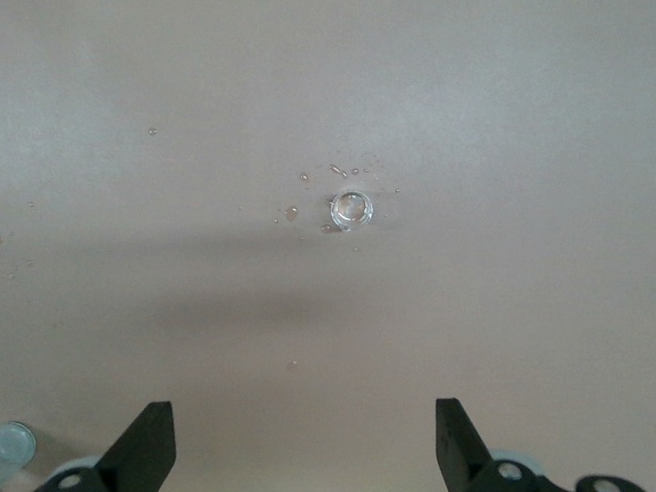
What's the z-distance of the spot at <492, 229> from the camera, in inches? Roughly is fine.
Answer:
24
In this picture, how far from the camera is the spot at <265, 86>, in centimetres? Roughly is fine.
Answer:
58
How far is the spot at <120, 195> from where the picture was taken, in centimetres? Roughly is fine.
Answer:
62
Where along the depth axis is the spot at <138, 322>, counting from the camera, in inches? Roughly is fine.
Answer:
26
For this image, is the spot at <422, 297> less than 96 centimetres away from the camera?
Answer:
Yes.
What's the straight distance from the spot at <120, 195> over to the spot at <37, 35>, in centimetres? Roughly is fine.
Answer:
23
